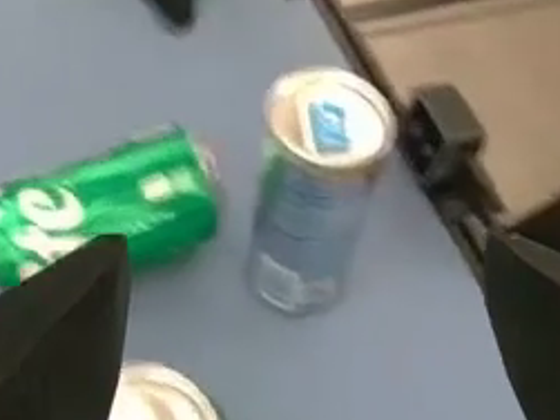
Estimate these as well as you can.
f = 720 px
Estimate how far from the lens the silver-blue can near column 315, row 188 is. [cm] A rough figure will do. About 31 cm
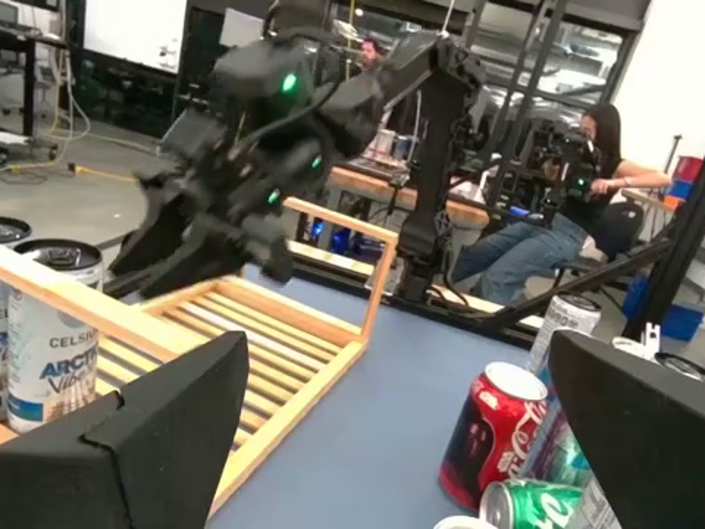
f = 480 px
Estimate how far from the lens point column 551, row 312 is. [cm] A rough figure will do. About 54 cm
